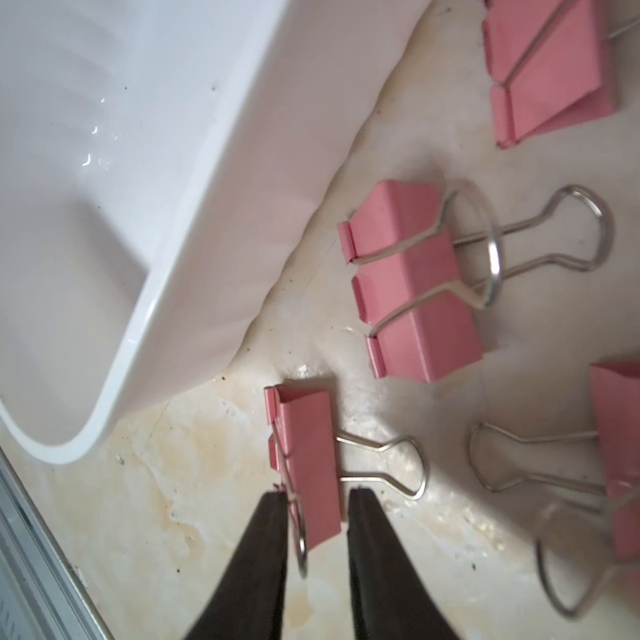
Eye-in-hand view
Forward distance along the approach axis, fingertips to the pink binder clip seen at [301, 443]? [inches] 1.2 inches
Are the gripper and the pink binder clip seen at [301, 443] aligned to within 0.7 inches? yes
